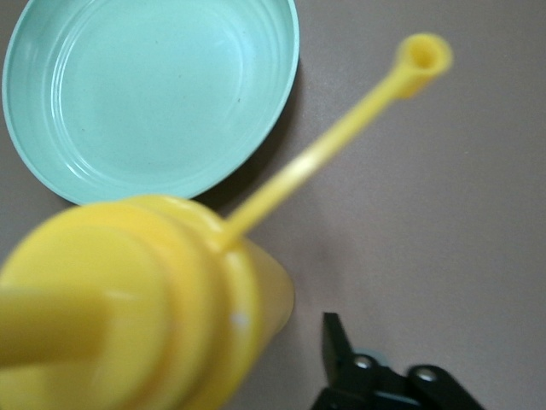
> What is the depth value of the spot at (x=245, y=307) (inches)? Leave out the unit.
3
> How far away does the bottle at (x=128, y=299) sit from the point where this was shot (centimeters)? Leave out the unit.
6
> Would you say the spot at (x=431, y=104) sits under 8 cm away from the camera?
No.
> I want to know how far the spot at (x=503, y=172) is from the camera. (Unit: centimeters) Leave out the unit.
19
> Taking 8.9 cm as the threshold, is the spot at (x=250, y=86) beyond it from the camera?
Yes.
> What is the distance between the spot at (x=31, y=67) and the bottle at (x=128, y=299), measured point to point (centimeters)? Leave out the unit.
25
